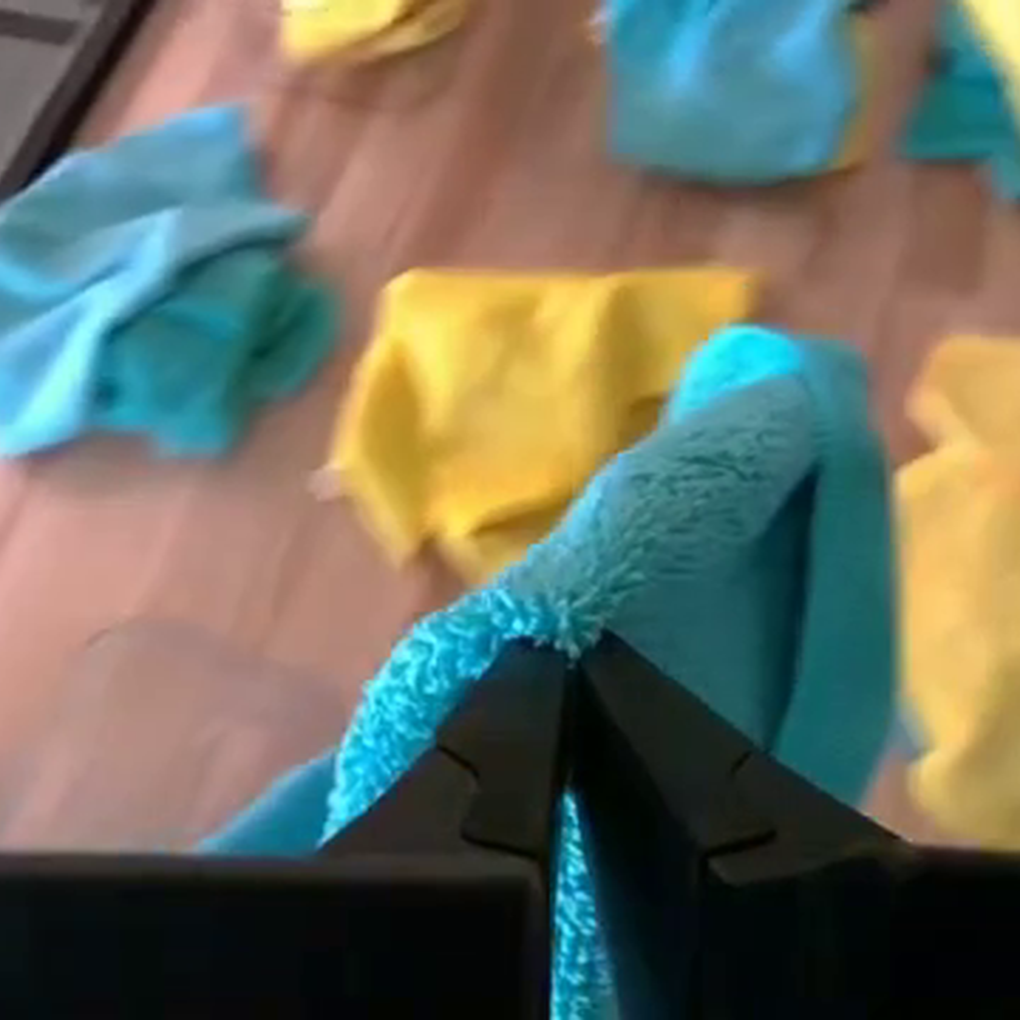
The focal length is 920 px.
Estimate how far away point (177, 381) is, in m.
0.444
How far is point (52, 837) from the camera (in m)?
0.423
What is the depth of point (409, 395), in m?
0.452
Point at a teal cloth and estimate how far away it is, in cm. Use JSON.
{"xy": [137, 324], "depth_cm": 44.2}
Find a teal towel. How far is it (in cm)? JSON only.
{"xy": [964, 123], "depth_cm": 48.9}
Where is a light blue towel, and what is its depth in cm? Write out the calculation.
Location: (729, 69)
Edges: (613, 92), (859, 92)
Apparent size = 859 - 613 = 246 px
Actual size ≈ 12.9 cm
Depth = focal length * actual size / apparent size = 920 * 12.9 / 246 = 48.2 cm
